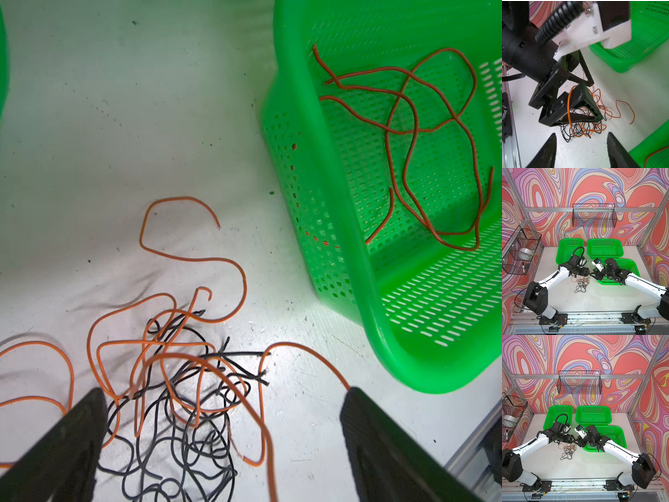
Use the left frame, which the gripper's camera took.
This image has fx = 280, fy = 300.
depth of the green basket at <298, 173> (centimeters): 21
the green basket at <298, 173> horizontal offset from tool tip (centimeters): right 6
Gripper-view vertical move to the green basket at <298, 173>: up
